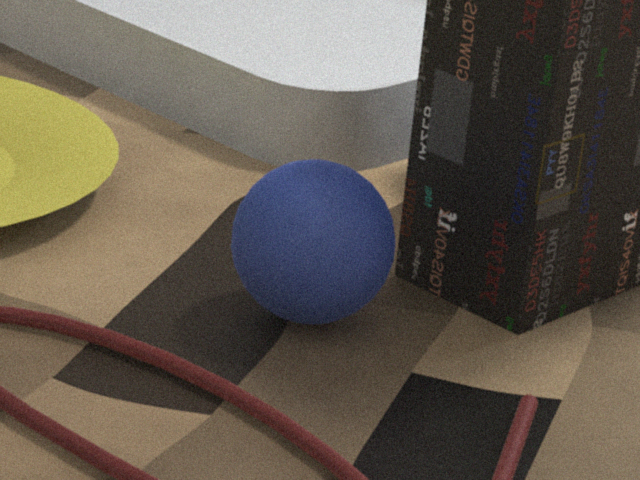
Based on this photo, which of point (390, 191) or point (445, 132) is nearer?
point (445, 132)

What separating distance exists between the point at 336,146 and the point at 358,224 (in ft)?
0.527

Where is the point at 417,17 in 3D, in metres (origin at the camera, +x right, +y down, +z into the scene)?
(0.052, -0.119, 0.979)

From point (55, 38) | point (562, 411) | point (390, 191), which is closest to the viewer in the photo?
point (562, 411)

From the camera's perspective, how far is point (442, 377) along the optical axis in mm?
609

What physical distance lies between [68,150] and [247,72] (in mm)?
85

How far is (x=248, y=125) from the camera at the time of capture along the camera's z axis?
774mm

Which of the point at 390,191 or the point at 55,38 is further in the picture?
the point at 55,38

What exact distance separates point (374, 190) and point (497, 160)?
0.146 feet

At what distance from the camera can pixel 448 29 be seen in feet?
2.076

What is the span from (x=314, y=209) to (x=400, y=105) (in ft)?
0.595

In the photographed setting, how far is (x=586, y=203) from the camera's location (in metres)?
0.644

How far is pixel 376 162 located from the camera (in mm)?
778

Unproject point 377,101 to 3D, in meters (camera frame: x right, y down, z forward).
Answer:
(0.024, -0.058, 0.765)

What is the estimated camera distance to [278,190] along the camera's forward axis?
61.2cm

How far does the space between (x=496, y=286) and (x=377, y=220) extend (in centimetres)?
5.7

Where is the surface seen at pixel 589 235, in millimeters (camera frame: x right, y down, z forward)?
(96, -2, 652)

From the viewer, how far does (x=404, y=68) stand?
2.943 feet

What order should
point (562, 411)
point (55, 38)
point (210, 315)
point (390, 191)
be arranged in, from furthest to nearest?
point (55, 38) > point (390, 191) > point (210, 315) > point (562, 411)

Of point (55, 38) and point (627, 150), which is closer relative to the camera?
point (627, 150)

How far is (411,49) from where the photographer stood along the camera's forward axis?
3.039 ft

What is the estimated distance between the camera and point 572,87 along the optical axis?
0.612 metres

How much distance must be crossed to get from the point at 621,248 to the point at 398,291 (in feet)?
0.275
